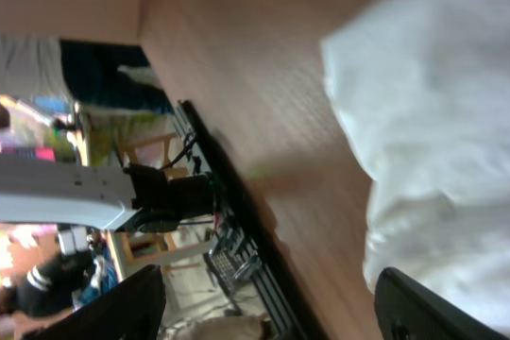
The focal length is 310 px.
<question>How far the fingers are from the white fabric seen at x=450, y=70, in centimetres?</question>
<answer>Approx. 19.8 cm</answer>
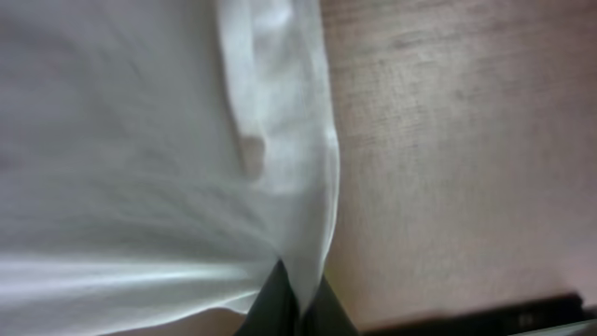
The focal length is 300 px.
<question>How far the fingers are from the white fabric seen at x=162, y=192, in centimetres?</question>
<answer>Approx. 4.7 cm</answer>
